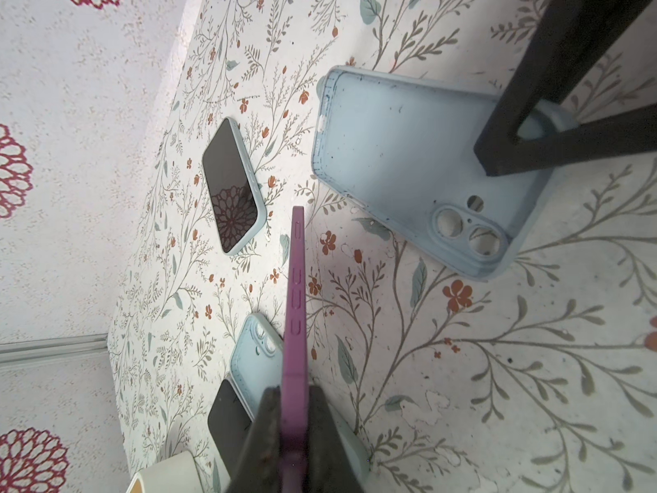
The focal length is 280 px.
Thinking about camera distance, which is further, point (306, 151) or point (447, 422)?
point (306, 151)

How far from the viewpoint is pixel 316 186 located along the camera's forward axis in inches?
9.06

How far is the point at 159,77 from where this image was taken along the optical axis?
45.8cm

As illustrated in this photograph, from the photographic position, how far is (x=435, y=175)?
0.522 feet

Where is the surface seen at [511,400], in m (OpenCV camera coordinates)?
(0.086, 0.068, 0.143)

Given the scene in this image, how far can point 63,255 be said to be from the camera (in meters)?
0.51

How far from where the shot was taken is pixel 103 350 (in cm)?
66.1

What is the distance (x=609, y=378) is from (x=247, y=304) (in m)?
0.25

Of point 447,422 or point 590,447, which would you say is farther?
point 447,422

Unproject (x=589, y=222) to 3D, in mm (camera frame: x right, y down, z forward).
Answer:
(110, -10, 132)

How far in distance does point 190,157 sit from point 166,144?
11.1 cm

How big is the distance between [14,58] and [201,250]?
0.38m

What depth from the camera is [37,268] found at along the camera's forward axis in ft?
1.60

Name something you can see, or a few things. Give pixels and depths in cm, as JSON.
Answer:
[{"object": "floral table", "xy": [476, 384], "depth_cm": 15.2}, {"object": "cased phone", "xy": [233, 188], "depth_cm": 29.8}]

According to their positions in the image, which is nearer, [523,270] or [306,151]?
[523,270]

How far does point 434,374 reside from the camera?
6.44 inches

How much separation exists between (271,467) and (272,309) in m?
0.20

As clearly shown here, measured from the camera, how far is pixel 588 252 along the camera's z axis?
0.431ft
